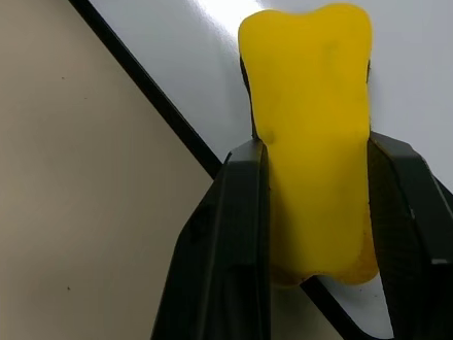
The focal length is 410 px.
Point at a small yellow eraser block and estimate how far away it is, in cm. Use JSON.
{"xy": [305, 60], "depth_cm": 10.3}
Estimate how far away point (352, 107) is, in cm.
10.0
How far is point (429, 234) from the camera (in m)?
0.065
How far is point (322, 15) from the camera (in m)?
0.106
